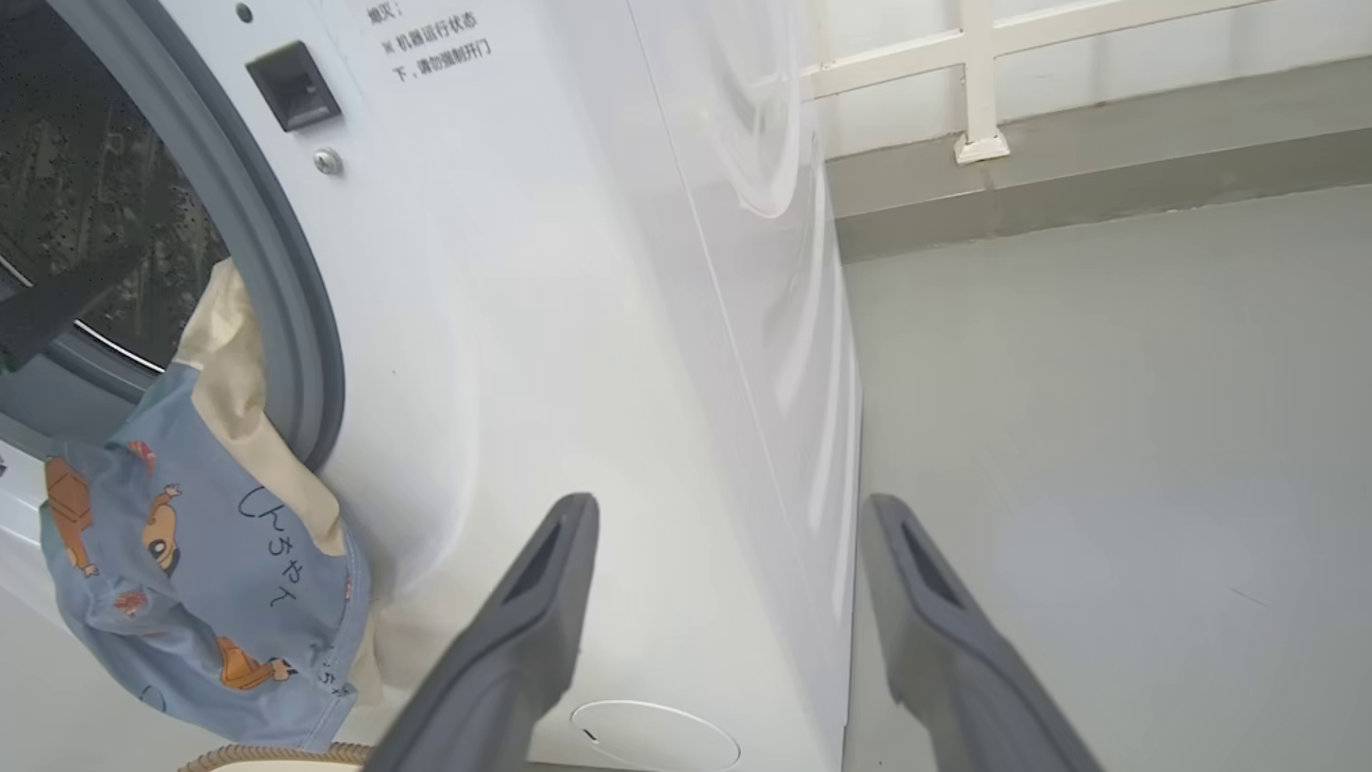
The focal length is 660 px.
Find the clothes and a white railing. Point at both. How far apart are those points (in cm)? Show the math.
Clothes: at (195, 557), depth ≈ 27.0 cm
White railing: at (979, 42), depth ≈ 82.0 cm
Gap in the image plane ≈ 76.4 cm
Depth gap = 82.0 - 27.0 = 55.0 cm
Straight-line distance = √(gap in the image plane² + depth gap²) = √(76.4² + 55.0²) = 94.1 cm
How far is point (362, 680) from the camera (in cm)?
36.8
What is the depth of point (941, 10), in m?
0.820
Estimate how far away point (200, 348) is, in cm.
31.4
